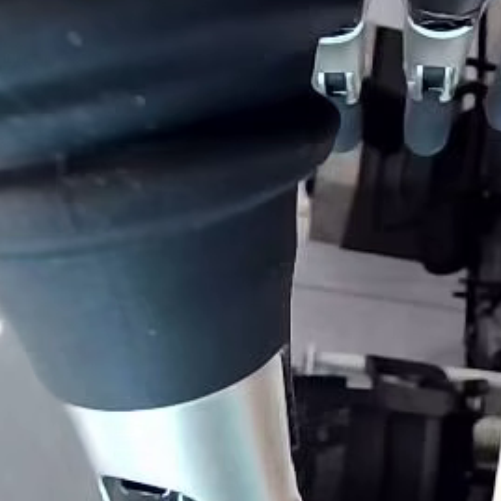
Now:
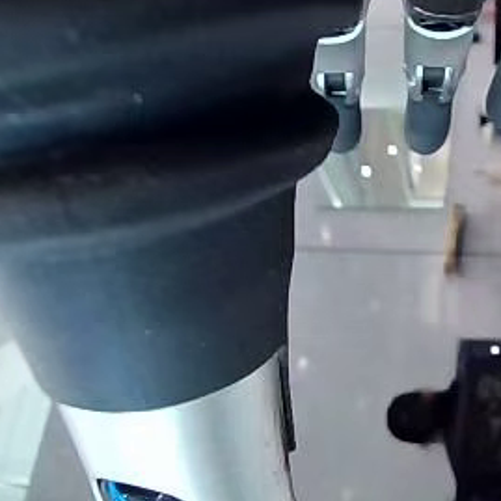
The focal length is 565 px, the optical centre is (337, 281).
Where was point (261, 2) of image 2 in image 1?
on the gripper
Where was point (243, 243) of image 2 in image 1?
on the gripper
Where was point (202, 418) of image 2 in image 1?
on the gripper
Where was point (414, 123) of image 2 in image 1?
on the gripper
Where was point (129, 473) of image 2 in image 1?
on the gripper
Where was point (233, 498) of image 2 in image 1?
on the gripper
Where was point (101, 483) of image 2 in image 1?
on the gripper
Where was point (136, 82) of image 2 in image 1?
on the gripper
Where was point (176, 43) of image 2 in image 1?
on the gripper
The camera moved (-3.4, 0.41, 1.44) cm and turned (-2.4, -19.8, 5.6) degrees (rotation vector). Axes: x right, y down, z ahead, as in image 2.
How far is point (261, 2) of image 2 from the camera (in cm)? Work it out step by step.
Match in image 1: it moves with the camera, so can't triangulate
Depth ~ 5.0 cm
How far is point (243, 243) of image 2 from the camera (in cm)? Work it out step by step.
Match in image 1: it moves with the camera, so can't triangulate
Depth ~ 6.6 cm
